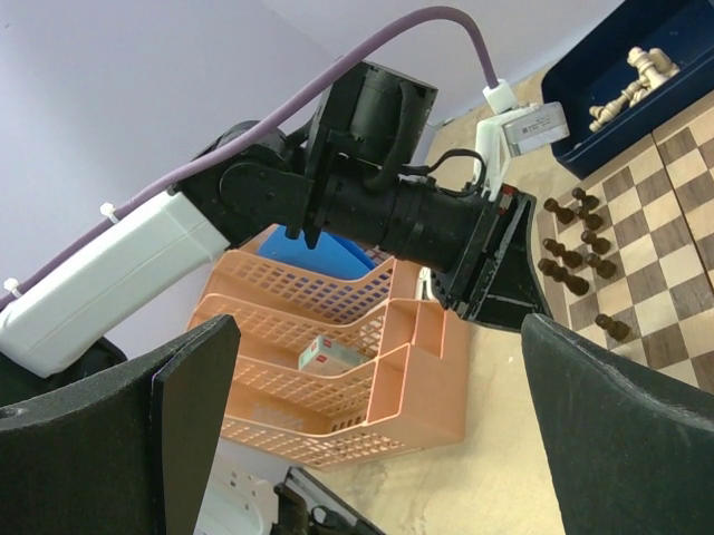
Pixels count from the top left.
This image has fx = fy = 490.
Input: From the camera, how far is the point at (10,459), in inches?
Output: 2.4 in
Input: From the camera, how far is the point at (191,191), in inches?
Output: 12.3 in
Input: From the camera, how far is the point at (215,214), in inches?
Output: 12.5 in
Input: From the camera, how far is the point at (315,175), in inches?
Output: 12.0 in
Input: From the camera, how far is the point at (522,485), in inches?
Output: 16.7 in
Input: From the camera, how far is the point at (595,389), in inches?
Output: 3.8 in
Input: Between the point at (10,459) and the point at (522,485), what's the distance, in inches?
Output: 17.5 in
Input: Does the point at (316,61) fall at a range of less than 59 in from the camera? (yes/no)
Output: yes
